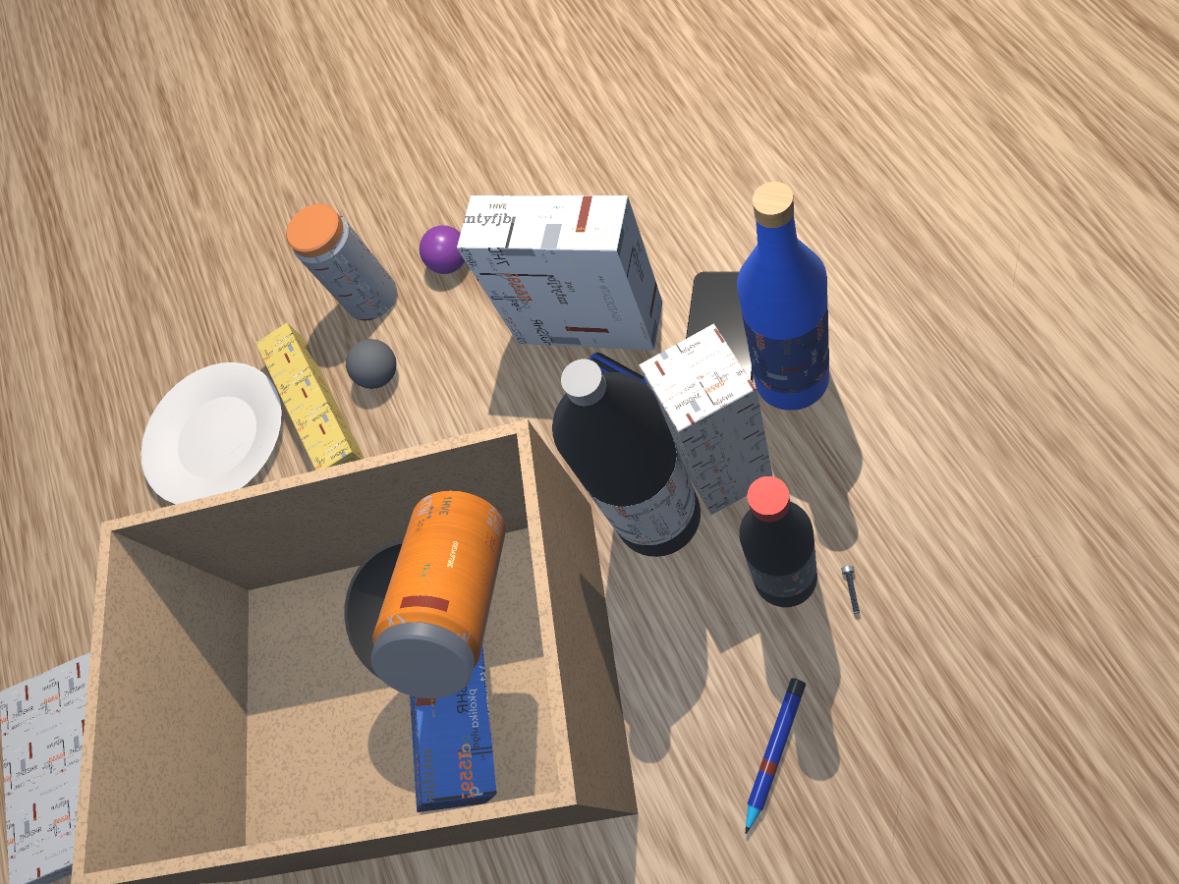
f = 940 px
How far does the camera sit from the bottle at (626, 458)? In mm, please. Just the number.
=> 717
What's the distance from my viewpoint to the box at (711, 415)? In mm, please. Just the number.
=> 749
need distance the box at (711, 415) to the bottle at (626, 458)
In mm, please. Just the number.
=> 83
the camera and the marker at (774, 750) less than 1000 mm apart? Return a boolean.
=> true
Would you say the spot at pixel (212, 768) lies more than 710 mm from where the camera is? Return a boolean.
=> true
